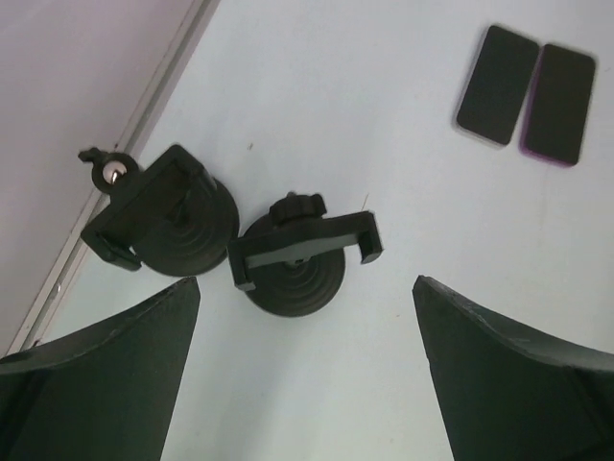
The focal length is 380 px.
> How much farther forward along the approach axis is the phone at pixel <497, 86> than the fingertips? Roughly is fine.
33 cm
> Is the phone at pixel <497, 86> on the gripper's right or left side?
right
